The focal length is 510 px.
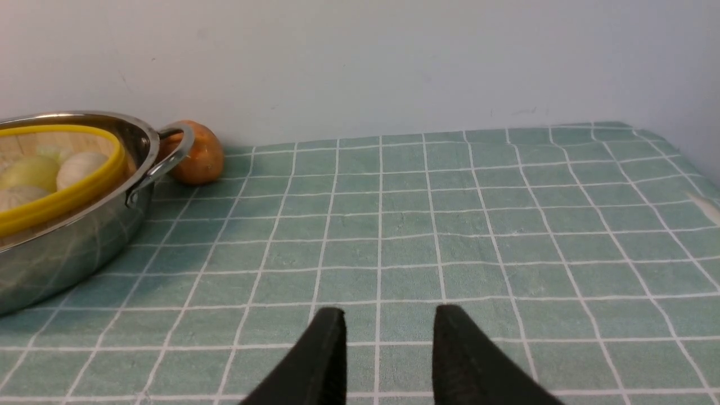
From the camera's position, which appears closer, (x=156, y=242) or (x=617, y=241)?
(x=617, y=241)

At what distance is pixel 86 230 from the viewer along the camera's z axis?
373mm

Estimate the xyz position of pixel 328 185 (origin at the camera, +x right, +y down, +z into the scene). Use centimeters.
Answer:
(-4.3, -2.7, 52.1)

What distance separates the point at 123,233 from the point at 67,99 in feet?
0.839

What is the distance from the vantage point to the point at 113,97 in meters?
0.574

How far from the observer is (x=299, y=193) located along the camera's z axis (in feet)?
1.680

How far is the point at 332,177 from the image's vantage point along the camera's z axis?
53.3 centimetres

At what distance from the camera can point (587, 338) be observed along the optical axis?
32.4cm

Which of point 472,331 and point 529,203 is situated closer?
point 472,331

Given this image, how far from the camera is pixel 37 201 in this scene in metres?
0.359

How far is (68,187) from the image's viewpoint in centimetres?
38.0

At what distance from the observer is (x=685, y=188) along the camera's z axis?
0.466 m

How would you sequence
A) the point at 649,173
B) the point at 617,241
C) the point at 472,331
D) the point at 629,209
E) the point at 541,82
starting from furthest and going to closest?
1. the point at 541,82
2. the point at 649,173
3. the point at 629,209
4. the point at 617,241
5. the point at 472,331

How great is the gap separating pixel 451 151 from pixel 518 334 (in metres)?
0.273

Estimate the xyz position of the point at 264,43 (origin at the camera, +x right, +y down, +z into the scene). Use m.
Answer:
(-0.111, -0.176, 0.536)

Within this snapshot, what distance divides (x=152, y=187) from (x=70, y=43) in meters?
0.223

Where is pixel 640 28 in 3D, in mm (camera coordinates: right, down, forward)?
(275, -187, 521)

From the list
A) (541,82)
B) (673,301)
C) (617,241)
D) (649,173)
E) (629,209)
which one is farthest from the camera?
(541,82)

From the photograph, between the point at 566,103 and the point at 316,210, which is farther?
the point at 566,103

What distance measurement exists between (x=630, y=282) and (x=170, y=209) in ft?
1.338

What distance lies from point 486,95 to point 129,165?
37.0 centimetres

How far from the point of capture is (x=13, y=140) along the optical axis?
49.7 centimetres

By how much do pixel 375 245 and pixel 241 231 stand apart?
126 mm
